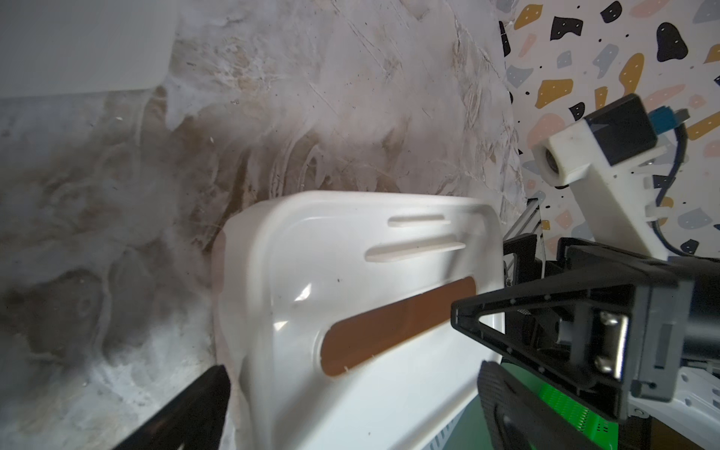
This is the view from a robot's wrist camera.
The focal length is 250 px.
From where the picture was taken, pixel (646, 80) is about 14.2in away.
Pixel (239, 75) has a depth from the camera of 6.3in.
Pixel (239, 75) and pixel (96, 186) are 3.8in apart.
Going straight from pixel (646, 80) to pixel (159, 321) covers 24.4in.
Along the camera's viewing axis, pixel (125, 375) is 5.0in out.
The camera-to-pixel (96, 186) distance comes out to 4.7in.
